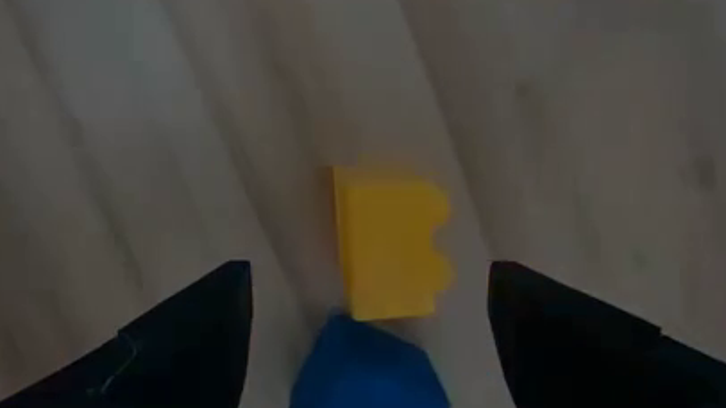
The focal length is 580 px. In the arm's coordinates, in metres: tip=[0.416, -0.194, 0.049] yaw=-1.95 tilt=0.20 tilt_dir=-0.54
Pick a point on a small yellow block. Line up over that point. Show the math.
Small yellow block: at (392, 208)
Going straight down, the gripper lands at: (364, 251)
Gap right in the picture: about 0.007 m
Gap up in the picture: about 0.010 m
Picture right, in the arm's axes = (cos(yaw), sin(yaw)) = (cos(-1.95), sin(-1.95)) = (-0.370, -0.929)
Picture up, in the arm's axes = (-sin(yaw), cos(yaw)) = (0.929, -0.370)
Move = gap right * picture right + gap up * picture up = 0.007 * (-0.370, -0.929) + 0.010 * (0.929, -0.370) = (0.007, -0.010) m
Goal = tip + move = (0.416, -0.194) + (0.007, -0.010) = (0.423, -0.204) m
Length of the move = sqrt(0.007^2 + (-0.010)^2) = 0.012 m
Lined up before the move (within 0.02 m)? 0.012 < 0.02, so yes
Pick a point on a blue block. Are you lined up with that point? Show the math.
Blue block: at (369, 396)
Going straight down, the gripper lands at: (364, 251)
Gap right in the picture: about 0.001 m
Gap up in the picture: about -0.036 m
Picture right, in the arm's axes = (cos(yaw), sin(yaw)) = (cos(-1.95), sin(-1.95)) = (-0.370, -0.929)
Picture up, in the arm's axes = (-sin(yaw), cos(yaw)) = (0.929, -0.370)
Move = gap right * picture right + gap up * picture up = 0.001 * (-0.370, -0.929) + (-0.036) * (0.929, -0.370) = (-0.034, 0.012) m
Goal = tip + move = (0.416, -0.194) + (-0.034, 0.012) = (0.382, -0.182) m
Length of the move = sqrt((-0.034)^2 + 0.012^2) = 0.036 m
Lined up (within 0.02 m)? 0.036 >= 0.02, so no
